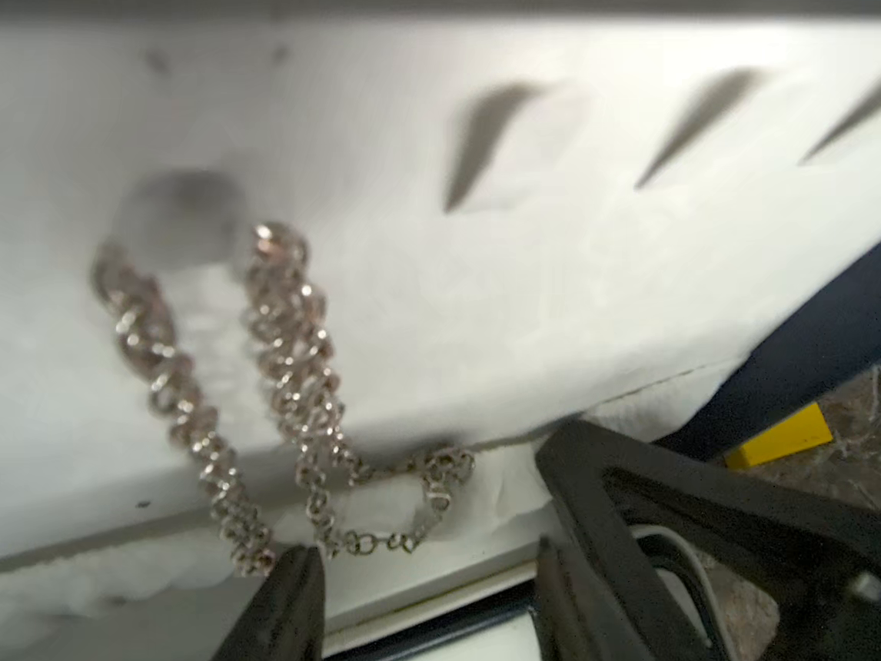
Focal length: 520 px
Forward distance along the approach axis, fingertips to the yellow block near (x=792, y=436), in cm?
14.1

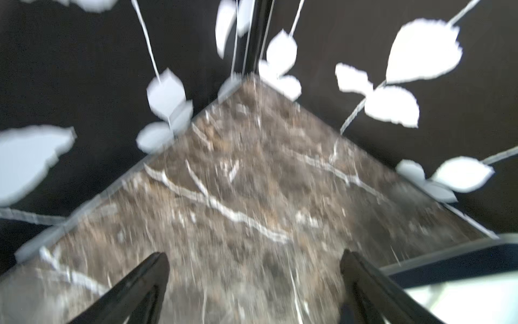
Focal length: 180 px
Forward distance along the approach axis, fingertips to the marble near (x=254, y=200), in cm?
20.4

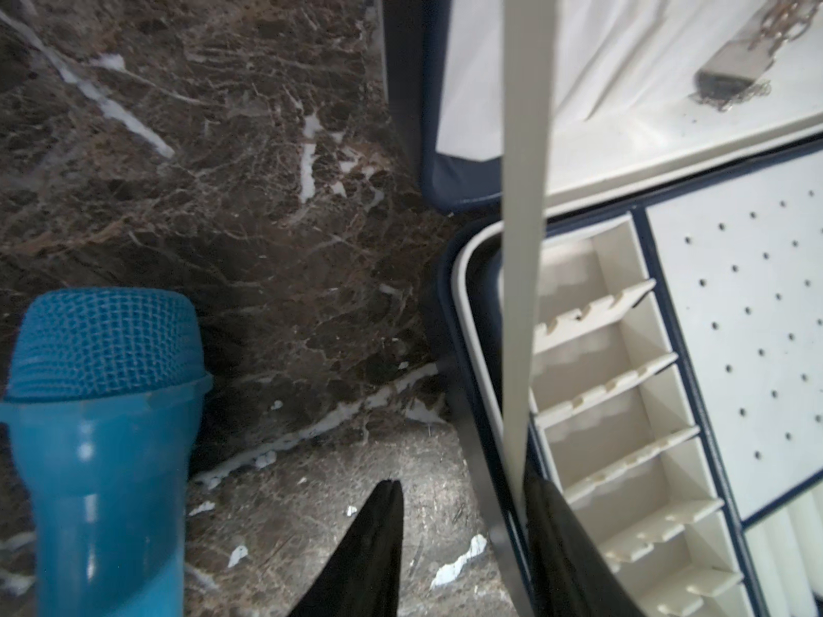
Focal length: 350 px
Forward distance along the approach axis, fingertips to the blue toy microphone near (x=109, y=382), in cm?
1.6

